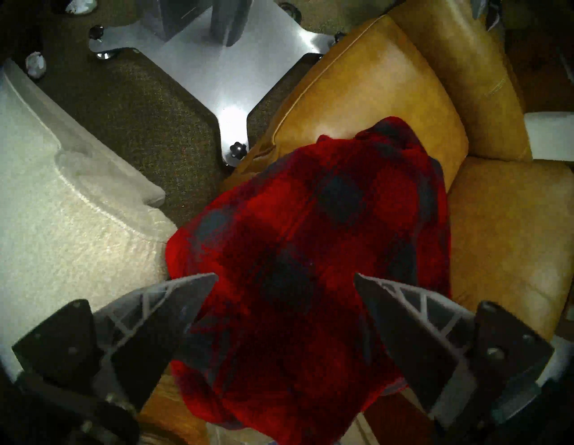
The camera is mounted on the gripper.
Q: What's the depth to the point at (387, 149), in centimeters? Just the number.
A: 26.4
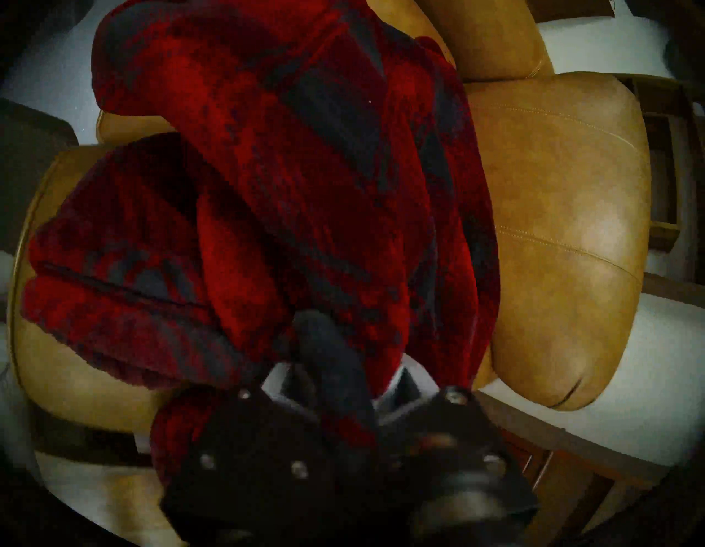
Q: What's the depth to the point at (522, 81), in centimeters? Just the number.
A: 53.9
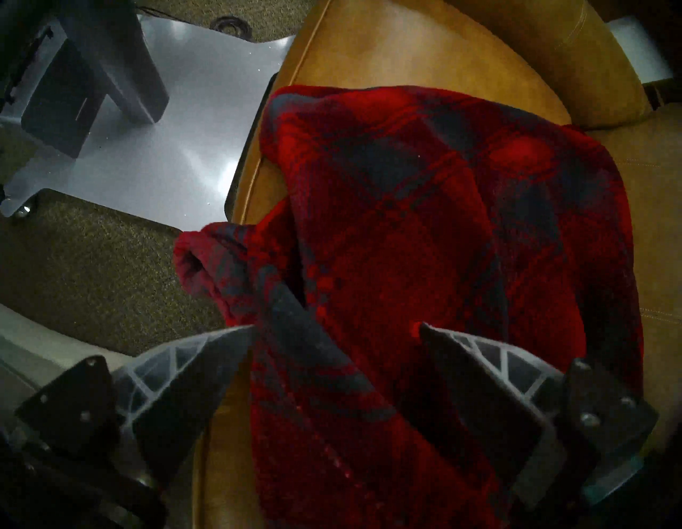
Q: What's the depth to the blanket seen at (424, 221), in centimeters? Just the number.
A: 14.0
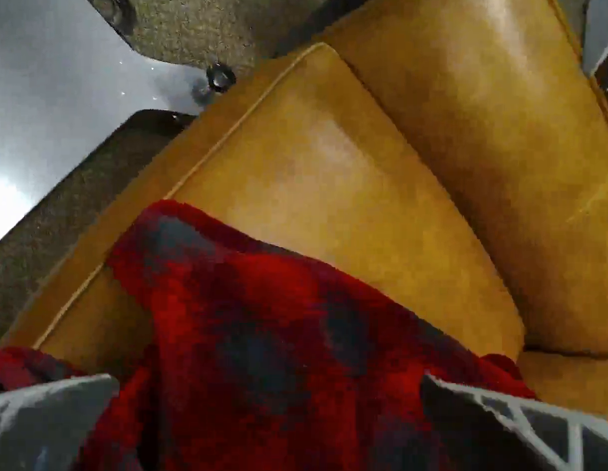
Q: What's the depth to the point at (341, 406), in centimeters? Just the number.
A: 28.3
